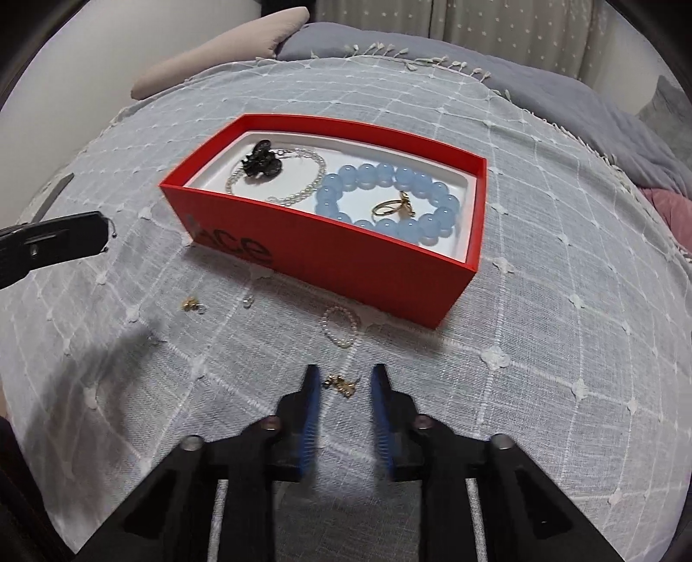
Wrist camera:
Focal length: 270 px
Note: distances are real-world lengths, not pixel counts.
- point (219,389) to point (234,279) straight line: 6.7 centimetres
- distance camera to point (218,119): 28.8 centimetres
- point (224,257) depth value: 16.2 centimetres
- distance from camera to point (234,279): 15.3 centimetres
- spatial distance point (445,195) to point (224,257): 14.1 centimetres
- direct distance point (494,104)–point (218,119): 49.8 centimetres
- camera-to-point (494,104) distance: 35.1 centimetres
